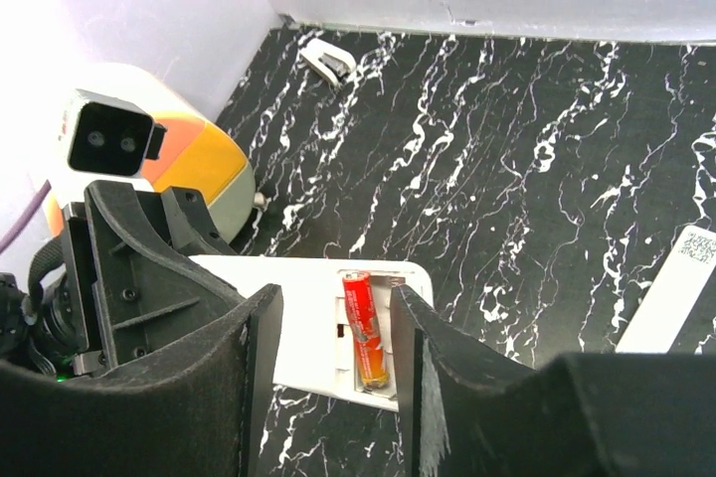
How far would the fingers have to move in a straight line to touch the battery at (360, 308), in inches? Around 0.5 in, I'd say.
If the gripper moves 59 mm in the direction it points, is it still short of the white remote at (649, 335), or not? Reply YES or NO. YES
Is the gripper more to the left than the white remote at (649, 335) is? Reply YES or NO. YES
